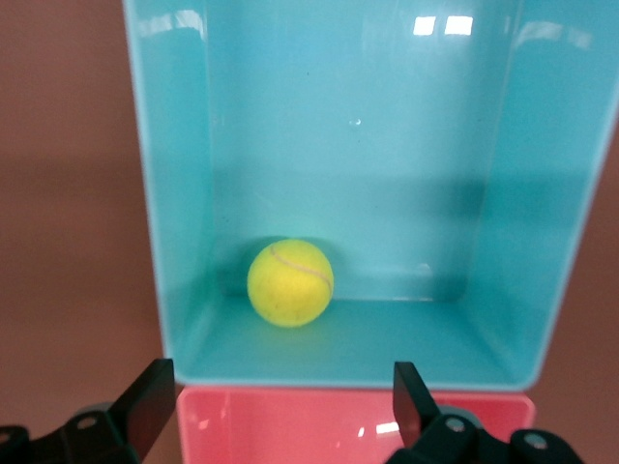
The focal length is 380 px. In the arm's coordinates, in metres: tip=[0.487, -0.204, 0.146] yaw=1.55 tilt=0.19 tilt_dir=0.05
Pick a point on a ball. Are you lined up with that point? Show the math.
Ball: pixel (290, 282)
Going straight down, the gripper lands at: (292, 271)
Error right in the image: about -0.002 m
Error up in the image: about -0.008 m
Image right, in the arm's axes = (cos(yaw), sin(yaw)) = (cos(1.55), sin(1.55)) = (0.021, 1.000)
Image up, in the arm's axes = (-sin(yaw), cos(yaw)) = (-1.000, 0.021)
Move = error right * image right + error up * image up = -0.002 * (0.021, 1.000) + (-0.008) * (-1.000, 0.021) = (0.008, -0.002) m
Target = tip + move = (0.487, -0.204) + (0.008, -0.002) = (0.495, -0.206) m
Distance to move = sqrt(0.008^2 + (-0.002)^2) = 0.008 m
Lined up (within 0.02 m)? 0.008 < 0.02, so yes
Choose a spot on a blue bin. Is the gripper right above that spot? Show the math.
Blue bin: pixel (173, 193)
Going straight down, the gripper lands at: (292, 271)
Error right in the image: about -0.070 m
Error up in the image: about 0.062 m
Image right, in the arm's axes = (cos(yaw), sin(yaw)) = (cos(1.55), sin(1.55)) = (0.021, 1.000)
Image up, in the arm's axes = (-sin(yaw), cos(yaw)) = (-1.000, 0.021)
Move = error right * image right + error up * image up = -0.070 * (0.021, 1.000) + 0.062 * (-1.000, 0.021) = (-0.063, -0.069) m
Target = tip + move = (0.487, -0.204) + (-0.063, -0.069) = (0.424, -0.273) m
Distance to move = sqrt((-0.063)^2 + (-0.069)^2) = 0.093 m
Lined up (within 0.02 m)? 0.093 >= 0.02, so no
